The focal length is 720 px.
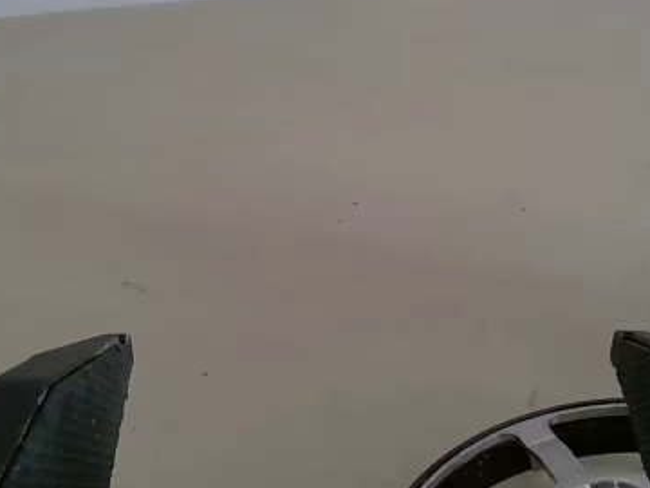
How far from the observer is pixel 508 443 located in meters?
0.16

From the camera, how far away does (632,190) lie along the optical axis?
28.2cm

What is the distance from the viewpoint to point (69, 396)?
0.08 metres

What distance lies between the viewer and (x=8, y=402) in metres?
0.07
